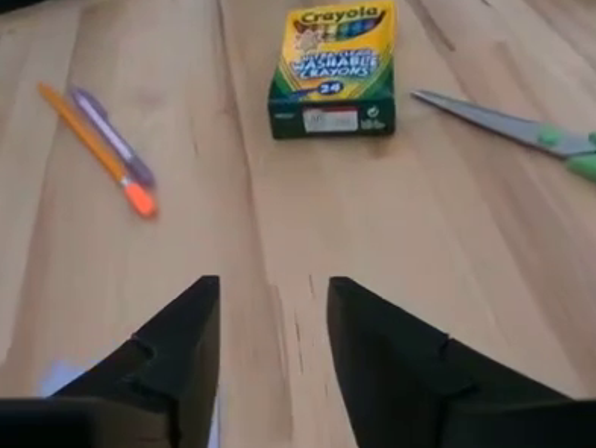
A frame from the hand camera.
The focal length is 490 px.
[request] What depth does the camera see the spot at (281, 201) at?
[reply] The camera is 272 mm from the spot at (281, 201).
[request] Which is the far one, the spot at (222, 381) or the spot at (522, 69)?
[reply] Probably the spot at (522, 69).
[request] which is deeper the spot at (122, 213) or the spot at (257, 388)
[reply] The spot at (122, 213) is the more distant one.
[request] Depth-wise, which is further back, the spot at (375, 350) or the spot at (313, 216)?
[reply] The spot at (313, 216) sits farther back.
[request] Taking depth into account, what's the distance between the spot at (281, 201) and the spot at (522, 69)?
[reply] I get 168 mm.
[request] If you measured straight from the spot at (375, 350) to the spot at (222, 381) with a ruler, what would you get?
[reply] Just about 148 mm.
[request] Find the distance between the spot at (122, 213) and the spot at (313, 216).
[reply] I get 114 mm.
